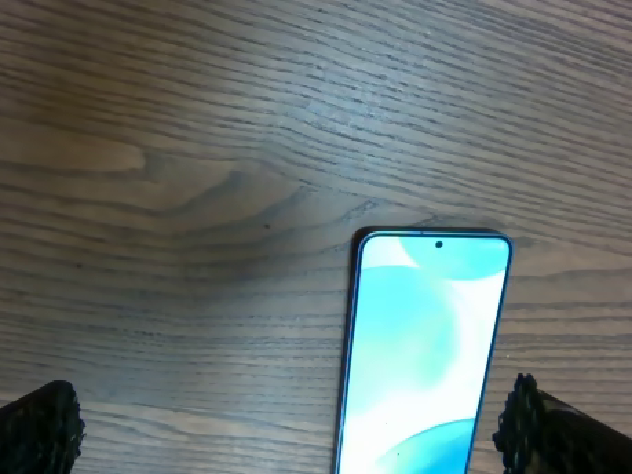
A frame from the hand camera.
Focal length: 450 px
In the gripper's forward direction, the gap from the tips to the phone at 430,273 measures 0.110 m.
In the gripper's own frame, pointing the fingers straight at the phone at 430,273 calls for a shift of 0.061 m to the right and 0.029 m down.
